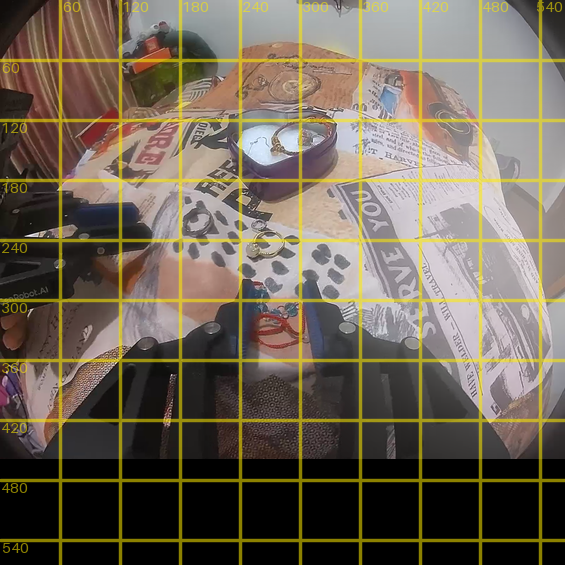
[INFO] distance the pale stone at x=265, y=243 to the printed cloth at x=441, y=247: 12.8 centimetres
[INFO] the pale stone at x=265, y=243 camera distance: 14.1 centimetres
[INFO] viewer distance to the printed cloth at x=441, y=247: 12.4 centimetres
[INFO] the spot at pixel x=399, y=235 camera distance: 13.5 centimetres
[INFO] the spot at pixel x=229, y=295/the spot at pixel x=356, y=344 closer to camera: the spot at pixel x=356, y=344
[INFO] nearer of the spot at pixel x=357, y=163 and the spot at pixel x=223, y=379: the spot at pixel x=223, y=379
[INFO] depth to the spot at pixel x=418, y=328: 9.4 centimetres
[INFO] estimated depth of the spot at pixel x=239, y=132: 19.1 centimetres
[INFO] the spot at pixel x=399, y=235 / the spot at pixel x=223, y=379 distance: 13.9 centimetres
